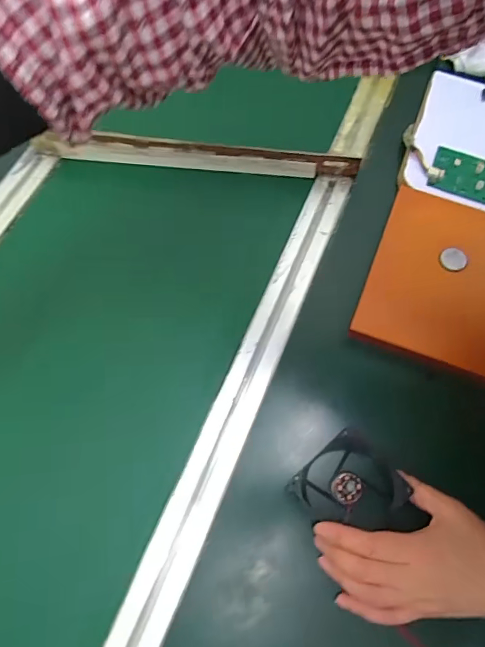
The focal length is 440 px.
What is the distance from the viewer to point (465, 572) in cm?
31.8

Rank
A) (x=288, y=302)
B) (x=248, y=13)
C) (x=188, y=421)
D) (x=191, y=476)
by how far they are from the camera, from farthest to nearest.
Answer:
1. (x=188, y=421)
2. (x=288, y=302)
3. (x=191, y=476)
4. (x=248, y=13)

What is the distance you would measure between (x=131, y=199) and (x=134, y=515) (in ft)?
1.186

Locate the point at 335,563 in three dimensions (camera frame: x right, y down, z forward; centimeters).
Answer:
(7.7, 19.9, 34.9)

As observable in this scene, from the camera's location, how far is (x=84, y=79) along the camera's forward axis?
0.228 meters

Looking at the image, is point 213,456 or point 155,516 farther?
point 155,516

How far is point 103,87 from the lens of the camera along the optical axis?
9.31 inches

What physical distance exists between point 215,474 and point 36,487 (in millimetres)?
219

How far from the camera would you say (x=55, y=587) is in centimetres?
43.3

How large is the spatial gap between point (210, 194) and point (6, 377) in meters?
0.315

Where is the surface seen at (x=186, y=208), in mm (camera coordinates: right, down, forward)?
(-65, -134, 534)

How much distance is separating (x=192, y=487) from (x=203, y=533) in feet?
0.137

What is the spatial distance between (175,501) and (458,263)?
37.9 centimetres

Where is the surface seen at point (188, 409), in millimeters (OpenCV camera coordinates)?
(-68, 110, 558)

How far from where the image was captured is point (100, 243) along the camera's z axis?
0.511 meters

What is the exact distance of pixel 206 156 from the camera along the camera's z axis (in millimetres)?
547

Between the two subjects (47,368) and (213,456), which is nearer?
(213,456)

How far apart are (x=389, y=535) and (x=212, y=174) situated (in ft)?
1.463

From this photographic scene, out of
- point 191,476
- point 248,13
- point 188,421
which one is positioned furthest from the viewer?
point 188,421

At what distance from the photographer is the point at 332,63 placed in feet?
0.860

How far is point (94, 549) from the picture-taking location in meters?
0.467

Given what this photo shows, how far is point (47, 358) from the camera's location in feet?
1.704
